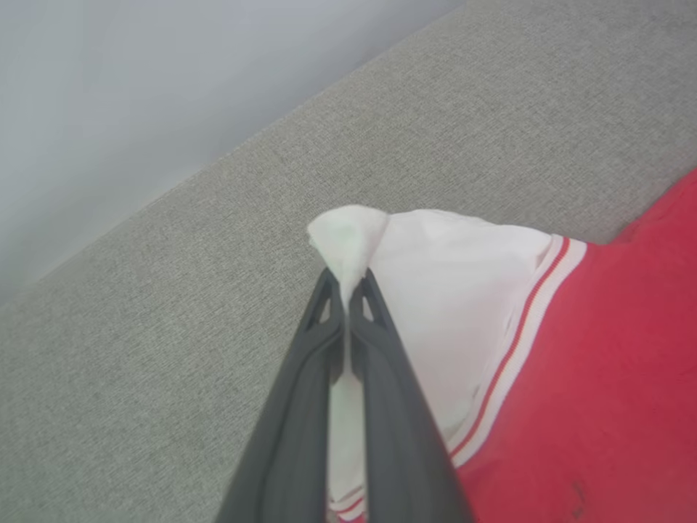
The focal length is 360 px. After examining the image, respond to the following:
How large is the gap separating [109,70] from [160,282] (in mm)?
216

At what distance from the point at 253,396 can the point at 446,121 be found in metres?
0.205

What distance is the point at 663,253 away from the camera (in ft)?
0.601

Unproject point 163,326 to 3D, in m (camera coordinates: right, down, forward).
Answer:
(-0.105, 0.037, 0.207)

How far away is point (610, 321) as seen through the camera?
17.6cm

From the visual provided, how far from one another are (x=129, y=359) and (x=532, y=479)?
0.216 m

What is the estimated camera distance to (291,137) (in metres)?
0.248

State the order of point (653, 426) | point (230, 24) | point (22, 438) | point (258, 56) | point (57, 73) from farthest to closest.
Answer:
point (258, 56) > point (230, 24) > point (57, 73) > point (22, 438) > point (653, 426)

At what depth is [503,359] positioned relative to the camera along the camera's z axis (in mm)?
177

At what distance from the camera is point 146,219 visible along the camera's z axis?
24.1 centimetres

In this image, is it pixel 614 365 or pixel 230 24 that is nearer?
pixel 614 365

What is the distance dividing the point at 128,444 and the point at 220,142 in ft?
1.092

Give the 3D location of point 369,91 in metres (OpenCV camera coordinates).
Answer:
(0.016, -0.124, 0.253)

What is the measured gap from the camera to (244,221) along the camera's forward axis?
0.226 m

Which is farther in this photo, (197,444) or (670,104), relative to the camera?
(670,104)

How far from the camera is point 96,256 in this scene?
23.5 cm

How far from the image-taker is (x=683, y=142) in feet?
0.670

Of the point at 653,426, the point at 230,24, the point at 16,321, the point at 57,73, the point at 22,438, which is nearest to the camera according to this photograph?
the point at 653,426

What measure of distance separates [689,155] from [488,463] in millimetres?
218

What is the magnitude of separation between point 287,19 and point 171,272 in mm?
275

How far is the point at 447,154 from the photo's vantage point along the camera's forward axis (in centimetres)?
22.1

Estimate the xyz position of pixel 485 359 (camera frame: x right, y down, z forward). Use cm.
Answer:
(6.9, 4.9, 17.8)

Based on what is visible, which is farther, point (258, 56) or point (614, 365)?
point (258, 56)
